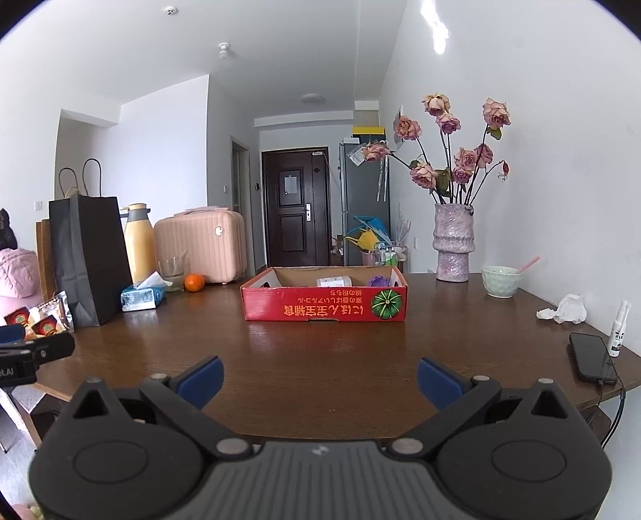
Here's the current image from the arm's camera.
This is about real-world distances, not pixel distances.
Point (526, 117) to point (145, 265), how far?
1.322 meters.

Given point (314, 53) and point (145, 265), return the one closer to the camera.
Point (145, 265).

Along the viewing direction, how far away is point (289, 437)?
0.268 meters.

